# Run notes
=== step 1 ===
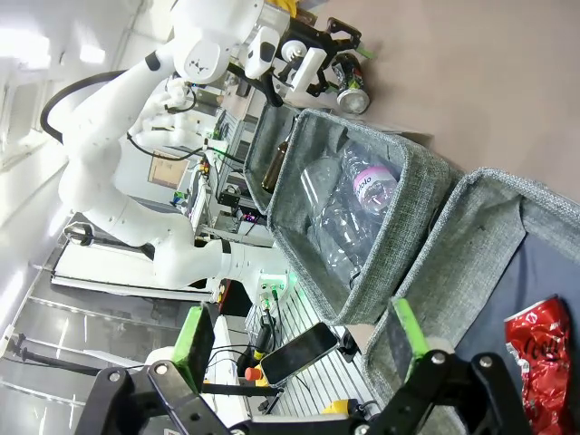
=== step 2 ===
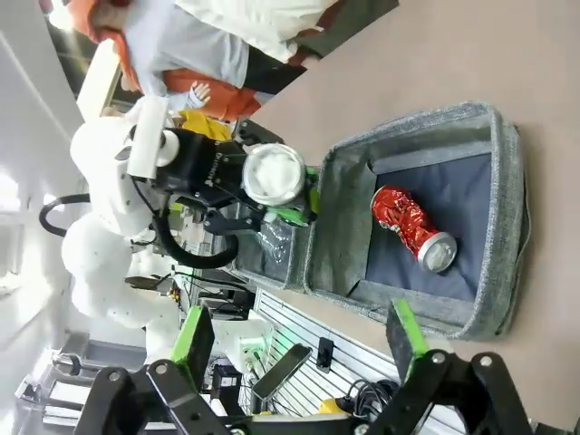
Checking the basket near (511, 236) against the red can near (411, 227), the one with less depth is the basket.
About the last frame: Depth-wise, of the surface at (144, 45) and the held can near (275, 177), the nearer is the held can near (275, 177).
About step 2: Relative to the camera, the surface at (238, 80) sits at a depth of 124 centimetres.
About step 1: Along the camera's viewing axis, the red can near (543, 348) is 18 centimetres out.
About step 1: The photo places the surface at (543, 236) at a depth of 22 centimetres.
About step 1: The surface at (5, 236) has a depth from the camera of 212 centimetres.
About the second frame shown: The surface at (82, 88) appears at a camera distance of 366 centimetres.
